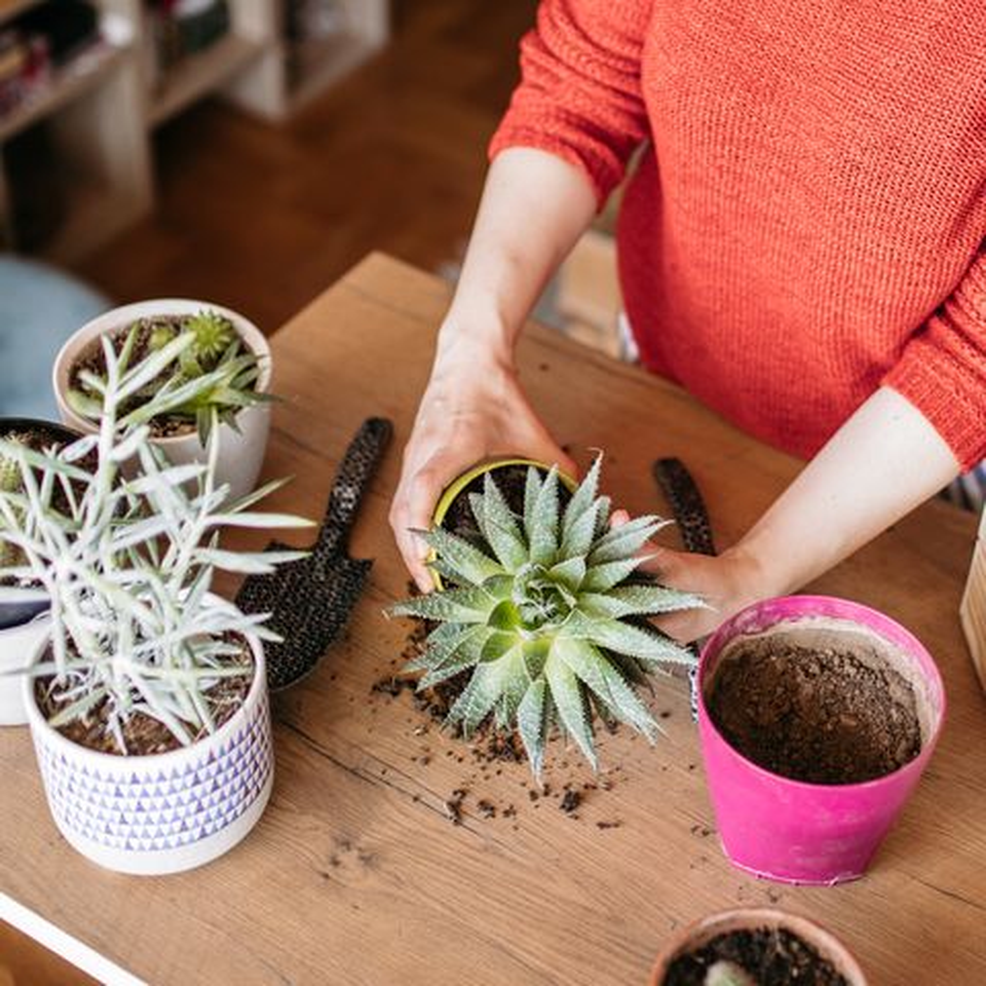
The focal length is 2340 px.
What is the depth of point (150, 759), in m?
1.181
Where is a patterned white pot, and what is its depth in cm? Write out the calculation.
Pixel: (161, 789)
Edges: (50, 808), (272, 773)
Size in pixels = √((272 − 50)² + (808 − 773)²) = 225 px
Real size ≈ 11.7 cm
Depth = focal length × real size / size in pixels = 2340 × 11.7 / 225 = 121.7 cm
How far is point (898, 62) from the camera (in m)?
1.370
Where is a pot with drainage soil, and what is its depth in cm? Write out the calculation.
Pixel: (814, 734)
Edges: (791, 882), (832, 598)
Size in pixels = √((832 − 791)² + (882 − 598)²) = 287 px
Real size ≈ 15.1 cm
Depth = focal length × real size / size in pixels = 2340 × 15.1 / 287 = 123.1 cm
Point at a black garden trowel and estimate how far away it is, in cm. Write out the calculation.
Pixel: (319, 572)
Edges: (272, 691), (381, 418)
Size in pixels = √((381 − 272)² + (691 − 418)²) = 294 px
Real size ≈ 17.5 cm
Depth = focal length × real size / size in pixels = 2340 × 17.5 / 294 = 139.3 cm
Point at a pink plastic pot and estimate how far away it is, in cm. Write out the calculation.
Pixel: (798, 806)
Edges: (787, 882), (843, 600)
Size in pixels = √((843 − 787)² + (882 − 600)²) = 288 px
Real size ≈ 14.9 cm
Depth = focal length × real size / size in pixels = 2340 × 14.9 / 288 = 121.1 cm
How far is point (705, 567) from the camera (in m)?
1.341
